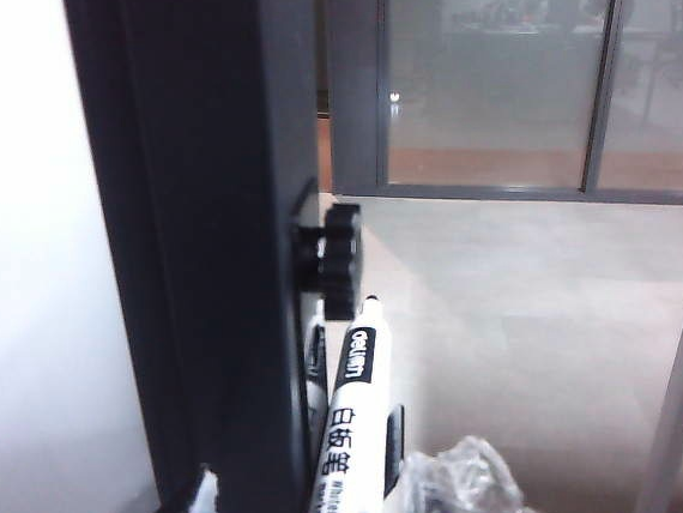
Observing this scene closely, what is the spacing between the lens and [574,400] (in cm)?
133.1

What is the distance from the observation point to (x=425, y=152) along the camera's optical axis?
8.346 feet

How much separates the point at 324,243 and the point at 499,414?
131.1 cm

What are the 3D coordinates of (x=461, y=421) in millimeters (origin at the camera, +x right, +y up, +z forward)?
(283, -387, 1269)

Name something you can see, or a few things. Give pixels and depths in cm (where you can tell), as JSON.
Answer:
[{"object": "glass partition", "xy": [500, 70]}, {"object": "marker pen", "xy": [356, 435], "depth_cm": 11.6}, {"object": "black knob", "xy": [336, 261], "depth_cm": 9.3}]

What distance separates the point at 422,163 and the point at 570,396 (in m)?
1.463

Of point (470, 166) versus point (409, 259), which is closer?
point (409, 259)

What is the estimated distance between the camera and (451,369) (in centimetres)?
144.6

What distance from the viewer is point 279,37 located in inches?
3.10

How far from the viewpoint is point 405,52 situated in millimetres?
2380

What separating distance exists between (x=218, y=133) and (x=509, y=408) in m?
1.361

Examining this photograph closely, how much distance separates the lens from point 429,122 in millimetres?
2484

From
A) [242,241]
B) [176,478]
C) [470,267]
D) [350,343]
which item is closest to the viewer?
[242,241]

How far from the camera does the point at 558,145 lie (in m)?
2.461

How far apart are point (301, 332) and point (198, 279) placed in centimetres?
2.1

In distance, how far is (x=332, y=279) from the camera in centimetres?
9.3

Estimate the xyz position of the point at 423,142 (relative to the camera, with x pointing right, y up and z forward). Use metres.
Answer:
(0.382, 0.532, 2.524)

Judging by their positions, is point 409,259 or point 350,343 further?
point 409,259
